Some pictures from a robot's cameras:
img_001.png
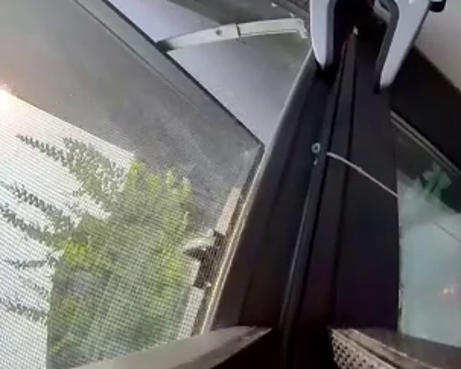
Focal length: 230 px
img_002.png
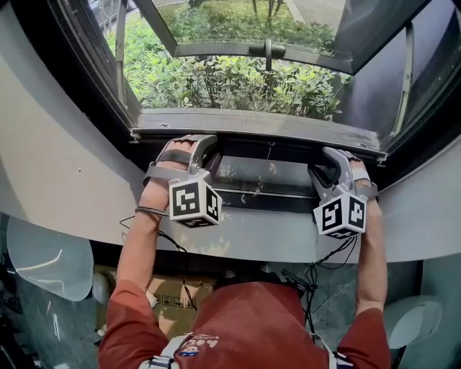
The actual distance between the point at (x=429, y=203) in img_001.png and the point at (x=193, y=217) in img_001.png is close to 709 mm.
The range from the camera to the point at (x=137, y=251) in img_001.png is 437 mm.
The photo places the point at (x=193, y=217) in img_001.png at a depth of 518 mm.
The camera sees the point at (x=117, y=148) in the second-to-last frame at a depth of 467 mm.
